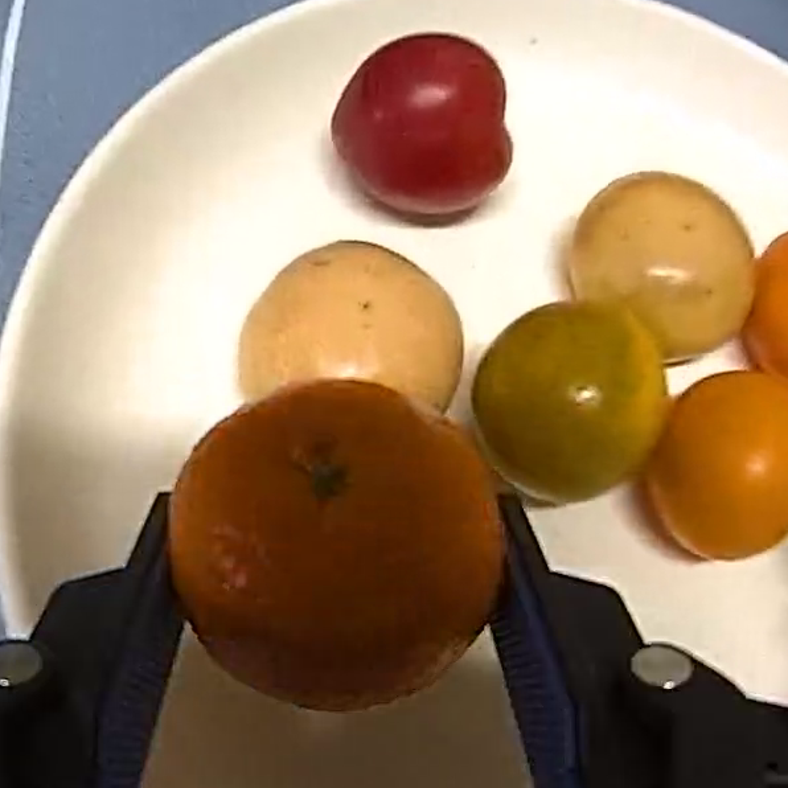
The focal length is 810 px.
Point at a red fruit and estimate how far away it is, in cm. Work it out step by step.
Position in the image: (417, 118)
Opposite edges: (421, 35), (421, 216)
Apparent size = 216 − 35 = 181 px
True size ≈ 4.1 cm
Depth = focal length × true size / apparent size = 810 × 4.1 / 181 = 18.3 cm
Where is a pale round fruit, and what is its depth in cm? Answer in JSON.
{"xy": [660, 243], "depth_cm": 16.6}
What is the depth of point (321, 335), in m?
0.147
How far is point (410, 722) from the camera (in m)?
0.139
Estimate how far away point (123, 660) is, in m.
0.082
